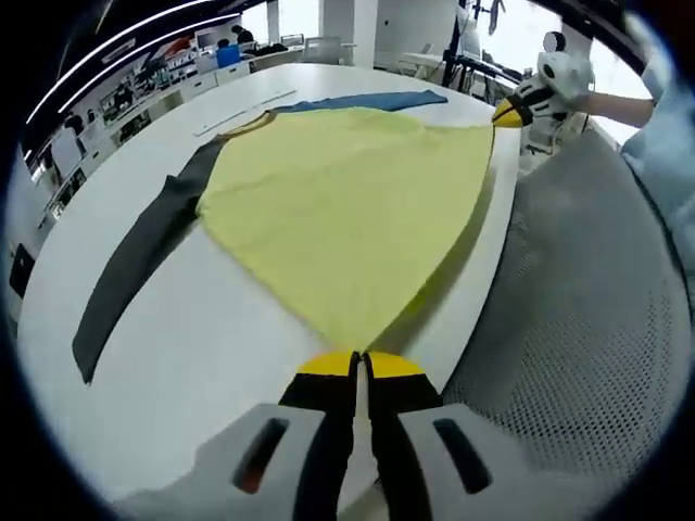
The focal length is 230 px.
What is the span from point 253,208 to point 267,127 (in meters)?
0.22

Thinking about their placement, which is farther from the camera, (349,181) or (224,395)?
(349,181)

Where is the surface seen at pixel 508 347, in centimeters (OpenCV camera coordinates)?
(11.4, 7.0, 13.5)

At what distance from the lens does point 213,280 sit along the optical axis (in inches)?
6.91

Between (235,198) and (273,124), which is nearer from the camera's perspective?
(235,198)

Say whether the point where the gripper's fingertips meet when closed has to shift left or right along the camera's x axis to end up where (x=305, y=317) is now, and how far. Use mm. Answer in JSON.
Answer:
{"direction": "left", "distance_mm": 37}

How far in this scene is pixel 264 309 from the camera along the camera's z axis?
16.4 centimetres

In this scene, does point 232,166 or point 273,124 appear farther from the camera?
point 273,124

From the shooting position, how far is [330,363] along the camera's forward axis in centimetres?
9.4

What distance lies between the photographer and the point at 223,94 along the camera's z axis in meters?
0.56

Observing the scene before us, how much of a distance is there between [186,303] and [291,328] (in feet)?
0.35

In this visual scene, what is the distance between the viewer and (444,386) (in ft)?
0.45

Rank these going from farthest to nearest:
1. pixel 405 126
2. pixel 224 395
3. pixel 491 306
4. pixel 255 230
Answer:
1. pixel 405 126
2. pixel 255 230
3. pixel 491 306
4. pixel 224 395

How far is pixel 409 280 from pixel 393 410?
127mm

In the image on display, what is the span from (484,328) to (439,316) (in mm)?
42

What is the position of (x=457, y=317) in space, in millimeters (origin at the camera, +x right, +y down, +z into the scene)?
(79, 50, 165)

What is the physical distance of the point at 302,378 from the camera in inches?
3.14

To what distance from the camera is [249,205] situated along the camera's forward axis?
225mm

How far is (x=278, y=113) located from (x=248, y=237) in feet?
1.07

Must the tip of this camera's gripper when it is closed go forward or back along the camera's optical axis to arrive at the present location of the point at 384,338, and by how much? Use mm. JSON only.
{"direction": "forward", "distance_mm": 32}

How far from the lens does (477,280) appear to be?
0.18m

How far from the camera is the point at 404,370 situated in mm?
87

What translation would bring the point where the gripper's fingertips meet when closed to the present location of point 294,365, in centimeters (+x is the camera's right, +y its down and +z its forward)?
(-4.2, 2.6, 1.8)

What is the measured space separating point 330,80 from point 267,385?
77.0cm

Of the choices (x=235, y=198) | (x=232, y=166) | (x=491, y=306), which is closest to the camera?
(x=491, y=306)

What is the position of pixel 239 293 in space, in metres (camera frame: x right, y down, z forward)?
(-0.099, 0.032, 0.170)

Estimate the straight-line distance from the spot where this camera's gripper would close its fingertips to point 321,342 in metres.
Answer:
0.04
